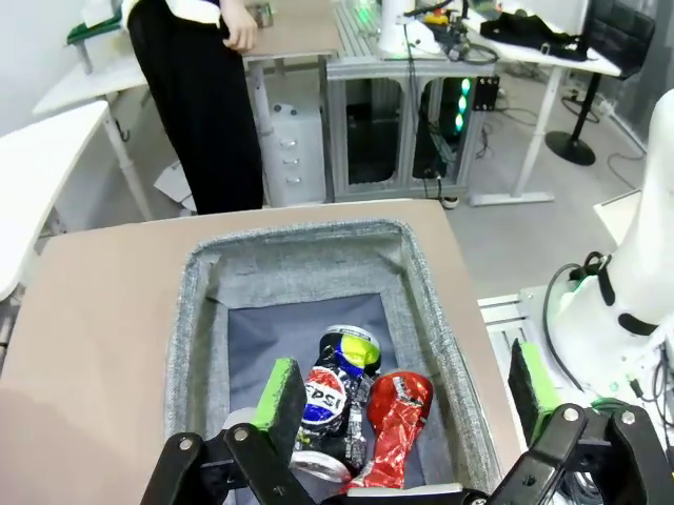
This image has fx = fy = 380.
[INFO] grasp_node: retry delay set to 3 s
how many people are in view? There is one person, only partly in frame.
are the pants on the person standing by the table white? No, the pants are black.
How far is it from the grey felt rectangular basket near (x=428, y=284) over to the spot at pixel (x=63, y=250)? In centimeters, please. Roughly is fine. 50 centimeters.
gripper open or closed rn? The gripper is open, with its jaws spread wide apart.
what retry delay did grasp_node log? The retry delay was logged as 3 s.
how far past the crushed red metal can near (x=397, y=425) is the spot at pixel (x=63, y=250), depth-wise
In centimeters, please. Roughly is fine. 19 centimeters.
What distance separates the grey felt rectangular basket near (x=428, y=284) from the camera? In centimeters, please. Roughly is fine. 32 centimeters.
